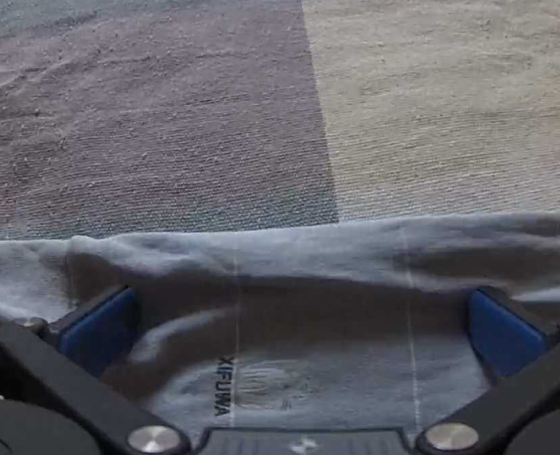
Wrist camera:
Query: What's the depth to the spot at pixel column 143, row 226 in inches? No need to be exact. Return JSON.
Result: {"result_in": 7}
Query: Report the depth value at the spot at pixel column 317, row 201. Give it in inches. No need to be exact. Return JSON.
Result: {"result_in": 7}
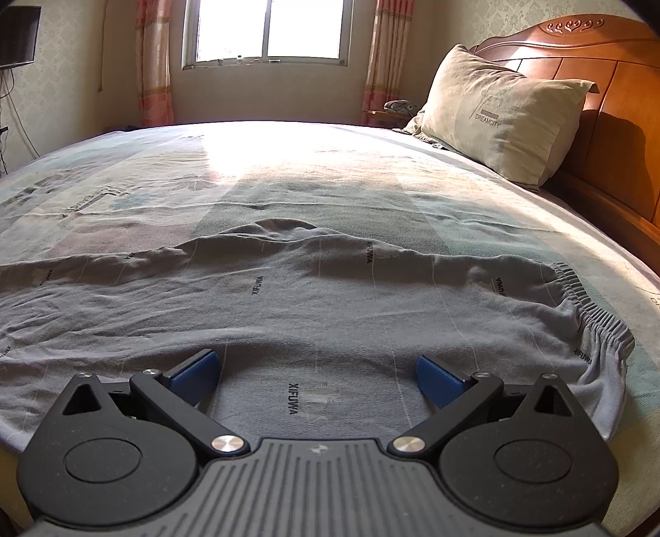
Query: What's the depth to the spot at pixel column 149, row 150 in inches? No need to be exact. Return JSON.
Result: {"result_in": 25}
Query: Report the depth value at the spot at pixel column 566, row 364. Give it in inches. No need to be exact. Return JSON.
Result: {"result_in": 6}
